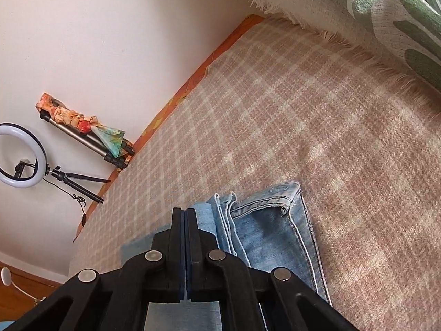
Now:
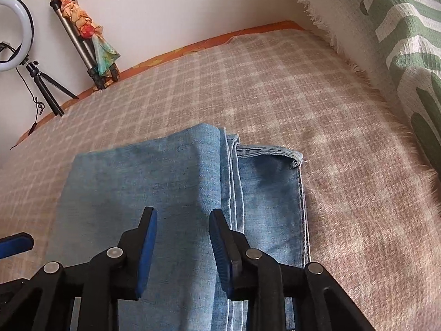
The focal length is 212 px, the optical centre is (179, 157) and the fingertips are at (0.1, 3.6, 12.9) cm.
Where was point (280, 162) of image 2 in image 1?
[271, 213]
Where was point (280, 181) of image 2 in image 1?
[277, 229]
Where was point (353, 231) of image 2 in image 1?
[369, 248]
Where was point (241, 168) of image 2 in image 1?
[242, 226]
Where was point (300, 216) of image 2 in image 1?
[304, 258]
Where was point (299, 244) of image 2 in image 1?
[310, 283]
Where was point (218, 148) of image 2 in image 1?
[212, 222]
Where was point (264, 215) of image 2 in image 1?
[273, 264]
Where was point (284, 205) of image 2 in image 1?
[289, 250]
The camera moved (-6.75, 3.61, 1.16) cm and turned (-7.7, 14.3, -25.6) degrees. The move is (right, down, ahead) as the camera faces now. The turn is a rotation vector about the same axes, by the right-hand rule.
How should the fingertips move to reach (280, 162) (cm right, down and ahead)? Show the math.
In image 1: (271, 213)
Lens distortion: noticeable, but triangulation still works here
Without the rotation = (271, 213) rotated by (7.7, -14.3, 25.6) degrees = (189, 202)
Shift in x = 189 − 280 = -91 px
Pixels from centre = 189 − 179 = 10 px
Depth = (focal length × move right − pixels from centre × move ahead) / shift = (212 × (-6.75) − 10 × 1.16) / (-91) = (-1431 − 11.6) / (-91) = -1442.6 / (-91) = 15.9 cm
Right of the camera ≈ 8.3 cm
Down from the camera ≈ 0.5 cm
Offset = (right, down, depth) − fingertips = (8.3, 0.5, 15.9) − (0.1, 3.6, 12.9) = (8.2, -3.1, 3.0) cm
Is that point where the fingertips would close? no
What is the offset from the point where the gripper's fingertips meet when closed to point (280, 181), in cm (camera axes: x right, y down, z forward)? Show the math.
In image 1: (277, 229)
Lens distortion: noticeable, but triangulation still works here
Without the rotation = (277, 229) rotated by (7.7, -14.3, 25.6) degrees = (187, 216)
Shift in x = 187 − 280 = -93 px
Pixels from centre = 187 − 179 = 8 px
Depth = (focal length × move right − pixels from centre × move ahead) / shift = (212 × (-6.75) − 8 × 1.16) / (-93) = (-1431 − 9.28) / (-93) = -1440.28 / (-93) = 15.5 cm
Right of the camera ≈ 8.1 cm
Down from the camera ≈ 1.9 cm
Offset = (right, down, depth) − fingertips = (8.1, 1.9, 15.5) − (0.1, 3.6, 12.9) = (8.0, -1.7, 2.6) cm
Is that point where the fingertips would close? no
